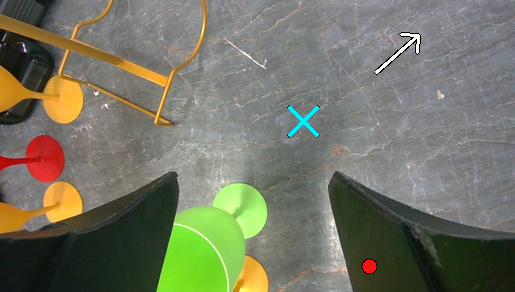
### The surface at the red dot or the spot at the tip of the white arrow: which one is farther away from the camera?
spot at the tip of the white arrow

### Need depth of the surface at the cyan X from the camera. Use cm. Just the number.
32.4

